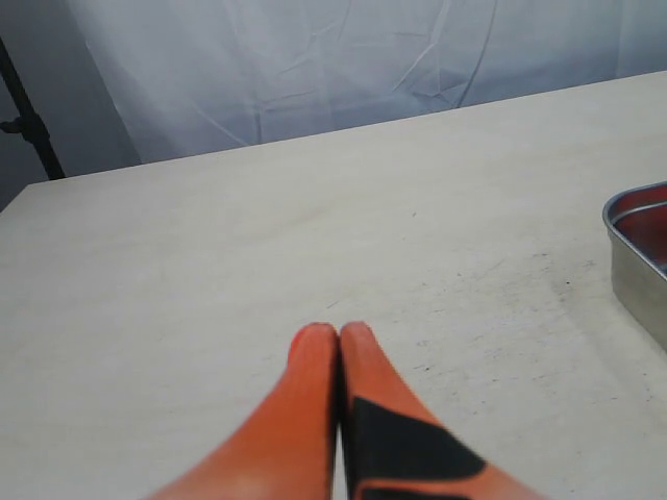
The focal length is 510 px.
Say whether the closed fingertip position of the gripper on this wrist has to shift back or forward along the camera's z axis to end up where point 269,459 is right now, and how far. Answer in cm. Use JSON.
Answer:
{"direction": "back", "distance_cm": 5.3}

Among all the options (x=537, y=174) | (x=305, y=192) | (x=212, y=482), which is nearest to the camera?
(x=212, y=482)

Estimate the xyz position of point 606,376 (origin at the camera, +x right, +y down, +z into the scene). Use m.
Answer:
(0.162, 0.089, 0.308)

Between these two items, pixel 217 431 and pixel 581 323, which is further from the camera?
pixel 581 323

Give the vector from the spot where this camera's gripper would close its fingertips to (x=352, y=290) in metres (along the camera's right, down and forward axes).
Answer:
(0.015, 0.019, 0.290)

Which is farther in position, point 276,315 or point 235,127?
point 235,127

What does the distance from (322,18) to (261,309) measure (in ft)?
1.41

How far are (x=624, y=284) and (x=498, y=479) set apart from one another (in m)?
0.32

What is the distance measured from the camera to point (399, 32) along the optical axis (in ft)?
2.25

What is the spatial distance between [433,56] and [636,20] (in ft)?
0.89

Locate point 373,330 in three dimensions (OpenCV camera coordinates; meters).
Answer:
(0.030, 0.075, 0.370)

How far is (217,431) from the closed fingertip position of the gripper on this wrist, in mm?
233

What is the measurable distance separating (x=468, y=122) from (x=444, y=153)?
92 millimetres

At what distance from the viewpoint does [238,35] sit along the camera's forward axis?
67.8 centimetres

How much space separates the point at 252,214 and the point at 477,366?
29.2cm

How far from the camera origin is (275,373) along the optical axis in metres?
0.35

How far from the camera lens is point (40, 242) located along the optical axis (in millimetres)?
566

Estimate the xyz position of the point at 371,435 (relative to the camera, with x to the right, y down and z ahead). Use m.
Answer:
(0.006, 0.029, 0.073)

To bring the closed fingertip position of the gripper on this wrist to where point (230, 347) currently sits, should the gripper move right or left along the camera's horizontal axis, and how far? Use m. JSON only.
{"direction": "left", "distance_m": 0.076}

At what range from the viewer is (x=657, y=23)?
2.282 feet

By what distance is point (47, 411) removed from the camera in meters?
0.36

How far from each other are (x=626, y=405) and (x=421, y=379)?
114 mm

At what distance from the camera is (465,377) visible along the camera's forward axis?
0.32m

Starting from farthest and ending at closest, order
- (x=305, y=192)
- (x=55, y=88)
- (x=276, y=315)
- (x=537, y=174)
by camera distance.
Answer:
(x=55, y=88) → (x=305, y=192) → (x=537, y=174) → (x=276, y=315)

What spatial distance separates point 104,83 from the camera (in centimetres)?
71.1

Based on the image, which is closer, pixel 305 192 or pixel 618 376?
pixel 618 376

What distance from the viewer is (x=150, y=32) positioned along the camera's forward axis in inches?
26.51
